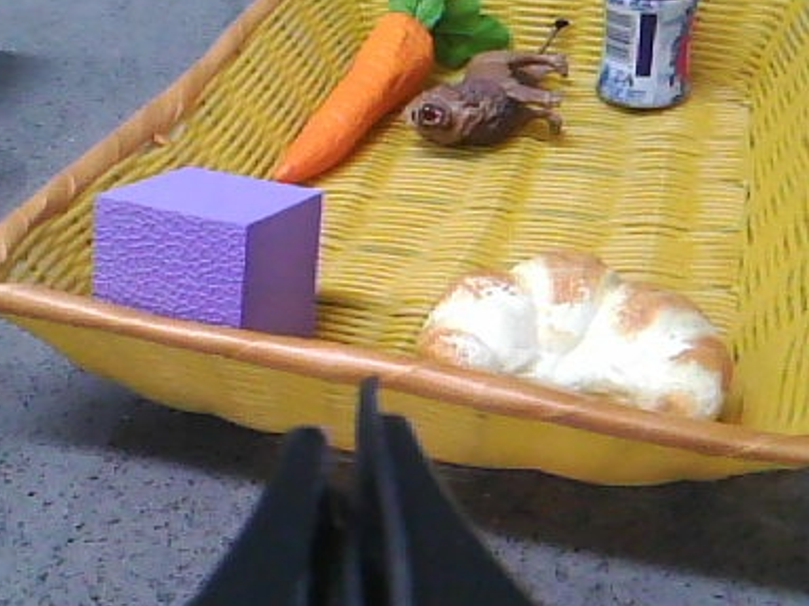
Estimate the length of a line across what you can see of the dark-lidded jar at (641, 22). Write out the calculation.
True size ≈ 4.2 cm
Edges: (606, 20), (690, 26)
Size in the image = √((690 - 606)² + (26 - 20)²) = 84 px
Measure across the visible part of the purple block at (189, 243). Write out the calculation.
True size ≈ 7.8 cm
Edges: (95, 228), (314, 263)
Size in the image = √((314 - 95)² + (263 - 228)²) = 222 px
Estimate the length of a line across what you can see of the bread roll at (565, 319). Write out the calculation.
True size ≈ 9.0 cm
Edges: (448, 292), (729, 358)
Size in the image = √((729 - 448)² + (358 - 292)²) = 289 px
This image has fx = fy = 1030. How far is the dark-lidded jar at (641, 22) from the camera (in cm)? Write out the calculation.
Depth = focal length · true size / size in the image = 1030 · 4.2 / 84 = 51.5 cm
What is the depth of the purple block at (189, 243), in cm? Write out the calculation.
Depth = focal length · true size / size in the image = 1030 · 7.8 / 222 = 36.2 cm
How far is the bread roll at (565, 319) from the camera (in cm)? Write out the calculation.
Depth = focal length · true size / size in the image = 1030 · 9.0 / 289 = 32.1 cm
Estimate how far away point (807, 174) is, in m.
0.413
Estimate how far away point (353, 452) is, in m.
0.104
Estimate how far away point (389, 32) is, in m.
0.557
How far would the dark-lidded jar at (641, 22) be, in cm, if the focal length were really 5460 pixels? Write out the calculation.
Depth = focal length · true size / size in the image = 5460 · 4.2 / 84 = 273.0 cm
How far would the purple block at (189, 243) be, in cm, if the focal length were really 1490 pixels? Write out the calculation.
Depth = focal length · true size / size in the image = 1490 · 7.8 / 222 = 52.4 cm
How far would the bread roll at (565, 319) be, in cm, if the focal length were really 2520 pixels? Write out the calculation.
Depth = focal length · true size / size in the image = 2520 · 9.0 / 289 = 78.5 cm
